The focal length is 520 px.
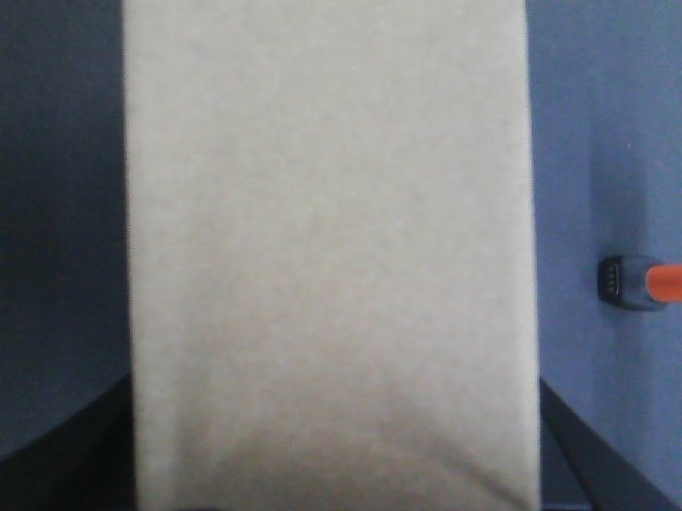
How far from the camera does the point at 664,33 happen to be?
49.9 centimetres

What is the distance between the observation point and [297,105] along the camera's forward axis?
80mm

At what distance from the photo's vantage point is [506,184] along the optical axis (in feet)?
0.262

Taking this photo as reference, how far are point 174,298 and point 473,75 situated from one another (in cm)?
5.6

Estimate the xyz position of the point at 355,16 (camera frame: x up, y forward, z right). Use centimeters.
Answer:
(3.2, 7.7, 0.5)

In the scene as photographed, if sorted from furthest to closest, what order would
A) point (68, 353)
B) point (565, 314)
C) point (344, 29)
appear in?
point (565, 314)
point (68, 353)
point (344, 29)

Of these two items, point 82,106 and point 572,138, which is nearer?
point 82,106

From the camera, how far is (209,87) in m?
0.081

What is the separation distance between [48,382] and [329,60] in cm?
17.0

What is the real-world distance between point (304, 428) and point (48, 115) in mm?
167

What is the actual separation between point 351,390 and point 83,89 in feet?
0.566

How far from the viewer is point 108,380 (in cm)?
19.9

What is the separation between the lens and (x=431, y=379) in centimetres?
8.0

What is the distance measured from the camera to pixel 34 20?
0.192 m

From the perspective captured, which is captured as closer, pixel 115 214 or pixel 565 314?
pixel 115 214

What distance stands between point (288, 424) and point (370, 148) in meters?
0.044

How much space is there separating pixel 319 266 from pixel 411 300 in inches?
0.60

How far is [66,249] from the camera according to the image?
195 mm

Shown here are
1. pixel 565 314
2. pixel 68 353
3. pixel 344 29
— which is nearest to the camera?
pixel 344 29

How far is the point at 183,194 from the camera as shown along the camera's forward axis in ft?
0.264

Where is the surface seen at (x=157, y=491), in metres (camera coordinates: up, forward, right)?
(-0.039, 0.081, -0.025)

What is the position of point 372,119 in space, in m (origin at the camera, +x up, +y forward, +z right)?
(0.017, 0.080, 0.007)

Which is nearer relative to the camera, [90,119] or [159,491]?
[159,491]
